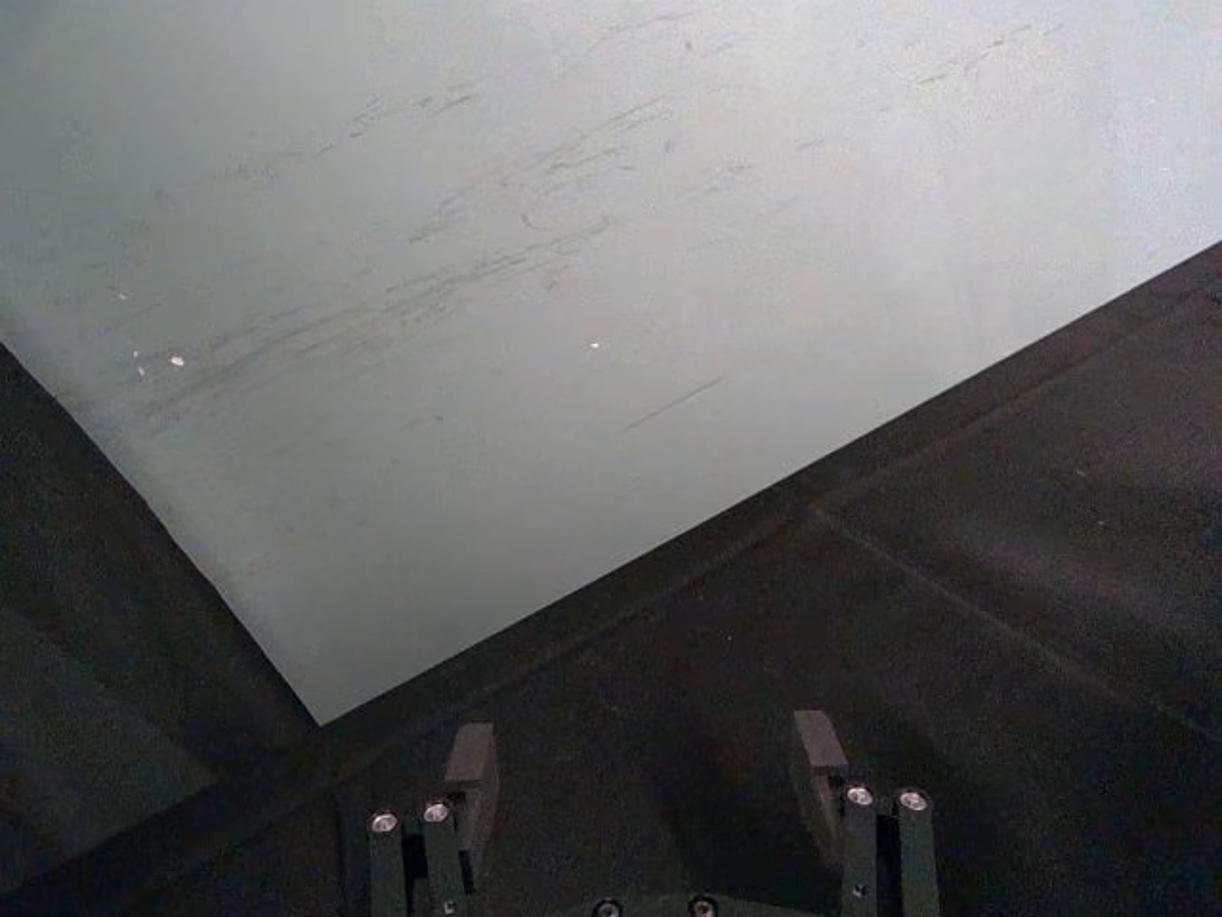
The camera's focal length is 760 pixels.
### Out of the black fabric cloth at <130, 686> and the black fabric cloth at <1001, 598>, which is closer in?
black fabric cloth at <1001, 598>

